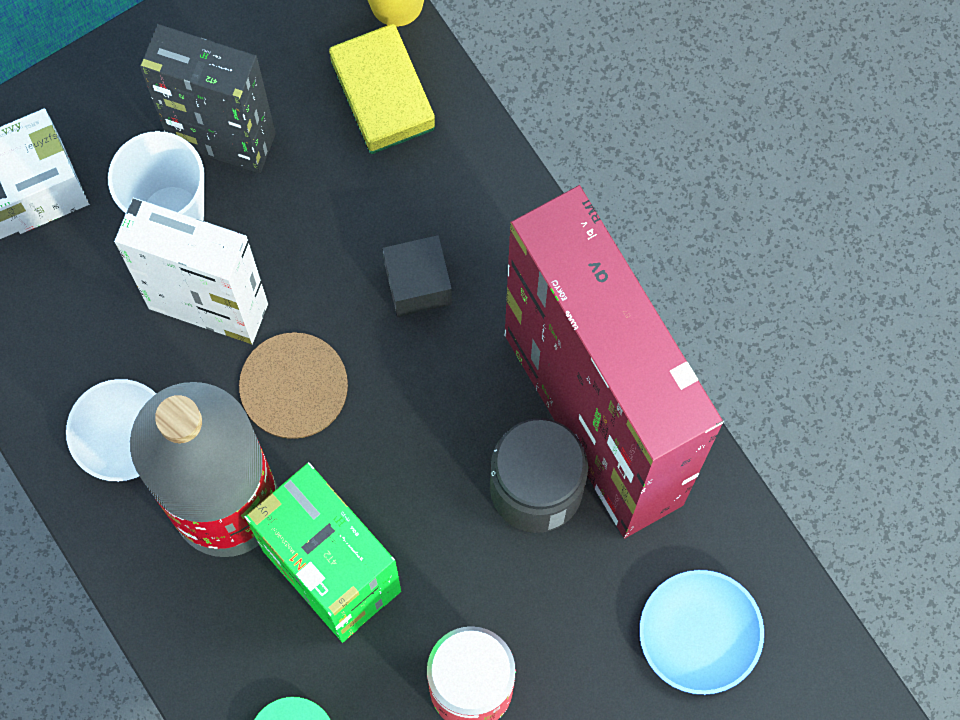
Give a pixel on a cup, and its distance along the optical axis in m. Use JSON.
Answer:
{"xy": [159, 174], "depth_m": 1.873}

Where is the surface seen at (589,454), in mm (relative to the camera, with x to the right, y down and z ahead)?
(86, 74, 1772)

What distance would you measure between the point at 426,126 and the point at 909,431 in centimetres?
98.1

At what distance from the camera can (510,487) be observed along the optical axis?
1.73 m

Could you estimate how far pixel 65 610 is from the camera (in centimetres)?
260.4

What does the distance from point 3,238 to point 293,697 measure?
0.46 meters

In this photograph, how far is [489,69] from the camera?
109.19 inches

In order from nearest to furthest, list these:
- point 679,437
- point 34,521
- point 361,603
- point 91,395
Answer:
1. point 679,437
2. point 361,603
3. point 91,395
4. point 34,521

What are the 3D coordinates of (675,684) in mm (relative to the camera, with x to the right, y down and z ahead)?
(154, 256, 1775)

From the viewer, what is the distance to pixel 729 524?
1831 millimetres

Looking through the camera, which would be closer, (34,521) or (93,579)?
(93,579)

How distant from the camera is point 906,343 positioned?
268.7 cm

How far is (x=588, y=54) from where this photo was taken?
2.78m

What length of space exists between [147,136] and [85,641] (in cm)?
95.2

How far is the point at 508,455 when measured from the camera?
68.45 inches

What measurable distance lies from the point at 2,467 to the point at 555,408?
41.01 inches

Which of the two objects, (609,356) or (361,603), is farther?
(361,603)

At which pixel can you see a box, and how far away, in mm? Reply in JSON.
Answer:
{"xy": [210, 97], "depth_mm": 1757}

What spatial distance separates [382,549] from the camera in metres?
1.67
